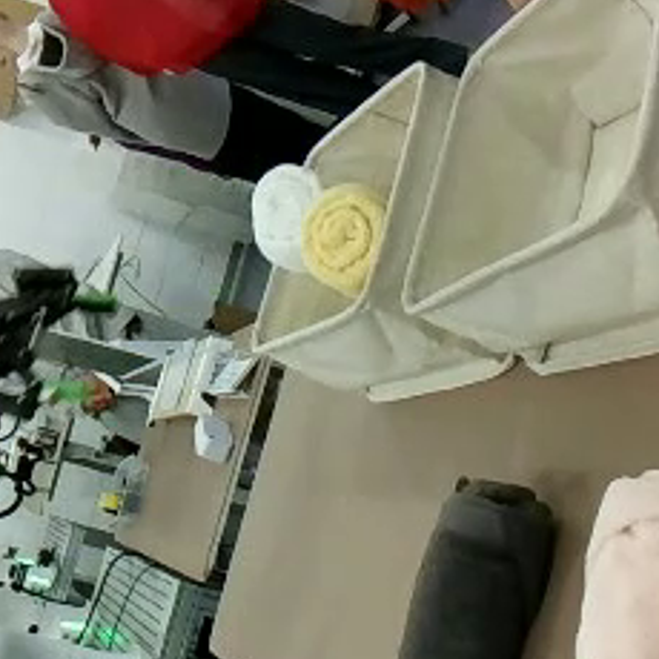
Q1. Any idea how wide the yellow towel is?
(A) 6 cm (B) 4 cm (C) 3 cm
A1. (A) 6 cm

